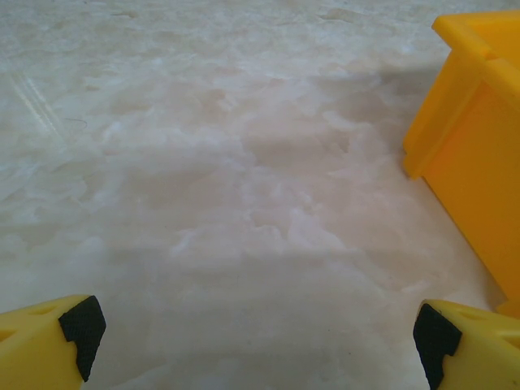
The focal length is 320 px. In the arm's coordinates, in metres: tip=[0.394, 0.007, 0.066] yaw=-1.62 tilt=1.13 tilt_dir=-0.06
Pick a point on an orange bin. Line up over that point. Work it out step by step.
Orange bin: at (463, 138)
Going straight down, the gripper lands at: (253, 356)
Error right in the image ≈ 0.098 m
Error up in the image ≈ 0.086 m
Image right, in the arm's axes = (cos(yaw), sin(yaw)) = (cos(-1.62), sin(-1.62)) = (-0.049, -0.999)
Image up, in the arm's axes = (-sin(yaw), cos(yaw)) = (0.999, -0.049)
Move = error right · image right + error up · image up = 0.098 · (-0.049, -0.999) + 0.086 · (0.999, -0.049) = (0.081, -0.102) m
Goal = tip + move = (0.394, 0.007) + (0.081, -0.102) = (0.475, -0.095) m
Distance to move = √(0.081² + (-0.102)²) = 0.130 m
Lined up to begin with (within 0.02 m)? 0.130 ≥ 0.02, so no
